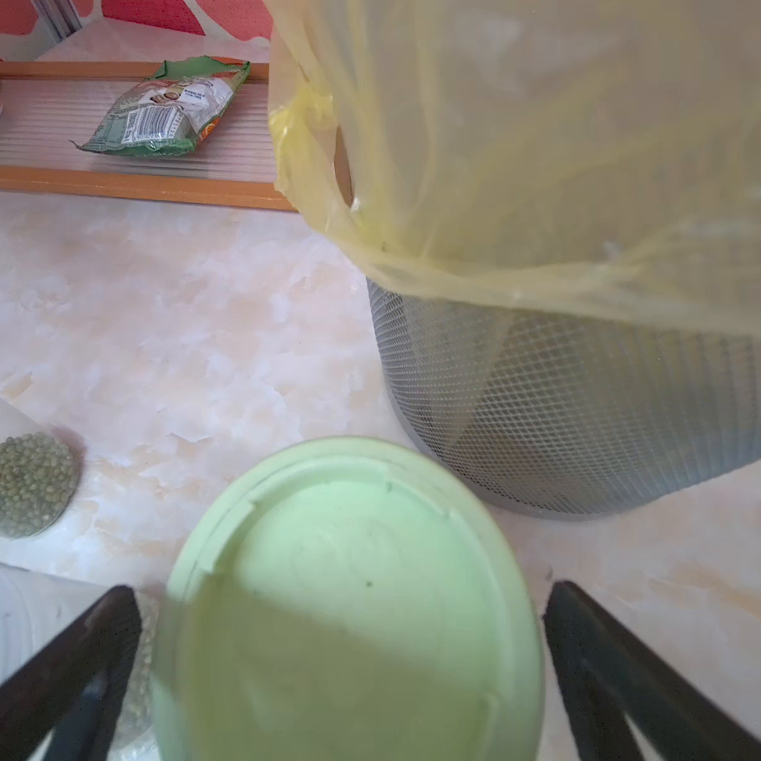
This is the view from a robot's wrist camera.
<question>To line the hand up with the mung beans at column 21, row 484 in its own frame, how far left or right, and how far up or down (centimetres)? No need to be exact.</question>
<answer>Left by 17 cm; down by 6 cm</answer>
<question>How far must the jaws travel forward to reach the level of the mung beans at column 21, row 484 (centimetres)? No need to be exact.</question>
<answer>11 cm</answer>
